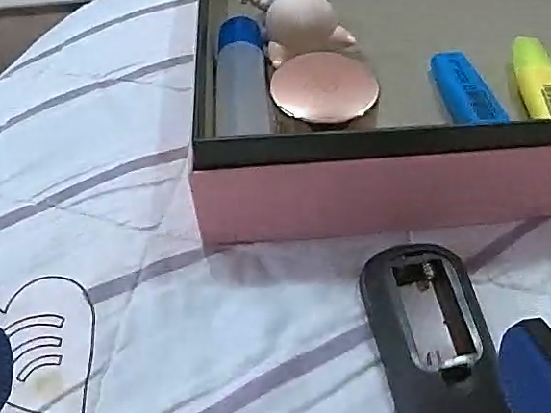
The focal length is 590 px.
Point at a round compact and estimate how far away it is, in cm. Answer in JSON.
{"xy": [323, 94], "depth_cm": 23.8}
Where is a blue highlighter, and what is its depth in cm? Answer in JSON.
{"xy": [467, 101], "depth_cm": 28.5}
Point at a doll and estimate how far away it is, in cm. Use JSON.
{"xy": [299, 12], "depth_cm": 31.1}
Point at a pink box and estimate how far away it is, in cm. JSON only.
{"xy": [458, 185], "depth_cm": 23.5}
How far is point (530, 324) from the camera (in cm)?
10.3
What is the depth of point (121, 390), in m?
0.204
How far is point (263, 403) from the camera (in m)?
0.200
